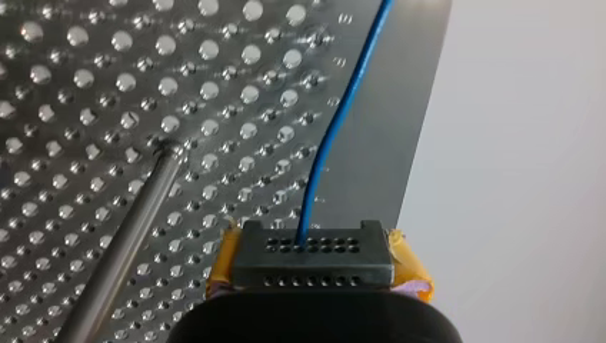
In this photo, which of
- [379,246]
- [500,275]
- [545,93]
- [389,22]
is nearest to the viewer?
[379,246]

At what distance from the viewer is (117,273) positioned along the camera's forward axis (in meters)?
0.148

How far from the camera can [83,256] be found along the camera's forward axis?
0.262 m

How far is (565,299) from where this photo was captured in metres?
0.306

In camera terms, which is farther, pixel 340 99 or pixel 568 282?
pixel 568 282

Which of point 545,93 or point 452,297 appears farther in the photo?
point 452,297

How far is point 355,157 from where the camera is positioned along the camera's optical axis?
0.237 m

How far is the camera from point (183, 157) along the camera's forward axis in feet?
0.758

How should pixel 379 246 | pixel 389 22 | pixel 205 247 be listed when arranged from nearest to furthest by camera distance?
pixel 379 246, pixel 389 22, pixel 205 247

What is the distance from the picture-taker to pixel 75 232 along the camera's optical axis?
253mm

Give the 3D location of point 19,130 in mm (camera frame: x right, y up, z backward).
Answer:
(-147, 27, -221)

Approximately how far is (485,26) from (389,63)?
49mm

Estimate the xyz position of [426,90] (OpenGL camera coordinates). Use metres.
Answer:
(0.062, 0.047, -0.220)

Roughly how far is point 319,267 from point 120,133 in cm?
15.9

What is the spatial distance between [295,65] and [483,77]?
9.8cm

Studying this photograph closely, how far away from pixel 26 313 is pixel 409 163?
0.864 ft

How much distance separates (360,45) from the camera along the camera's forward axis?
0.208m

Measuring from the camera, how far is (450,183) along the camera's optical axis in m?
0.255

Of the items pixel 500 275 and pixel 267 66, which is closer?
pixel 267 66

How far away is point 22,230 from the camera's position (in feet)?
0.824

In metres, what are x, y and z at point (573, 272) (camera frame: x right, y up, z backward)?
(0.182, -0.060, -0.293)

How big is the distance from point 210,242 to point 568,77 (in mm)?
218

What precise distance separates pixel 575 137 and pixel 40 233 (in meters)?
0.313
